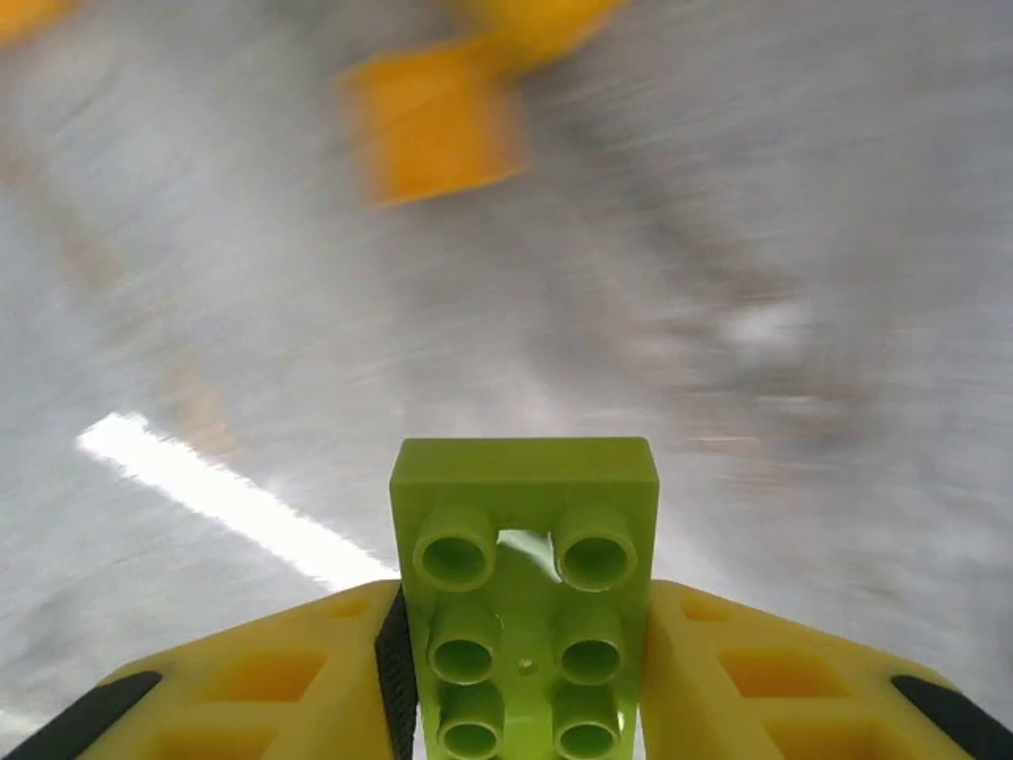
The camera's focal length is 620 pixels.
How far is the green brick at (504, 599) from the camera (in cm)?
8.2
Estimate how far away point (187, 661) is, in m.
0.065
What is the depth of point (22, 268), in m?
0.149
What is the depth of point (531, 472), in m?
0.078
